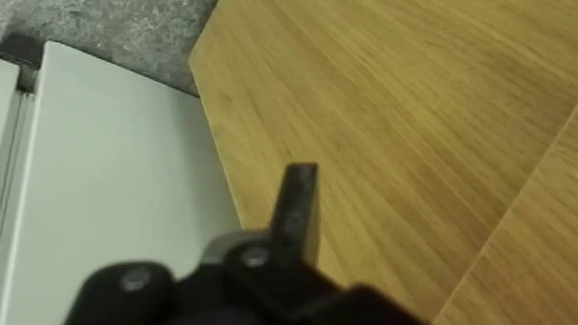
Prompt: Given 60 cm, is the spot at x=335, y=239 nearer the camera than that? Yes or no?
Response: Yes

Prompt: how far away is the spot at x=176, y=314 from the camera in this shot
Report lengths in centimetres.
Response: 11.3 cm

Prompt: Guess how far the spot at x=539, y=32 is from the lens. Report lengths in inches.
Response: 11.3 in

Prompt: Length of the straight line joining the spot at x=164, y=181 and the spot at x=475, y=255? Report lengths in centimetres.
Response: 45.2 cm

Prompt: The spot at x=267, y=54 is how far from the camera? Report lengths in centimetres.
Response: 57.6 cm

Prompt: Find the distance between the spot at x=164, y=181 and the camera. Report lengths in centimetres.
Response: 68.8 cm

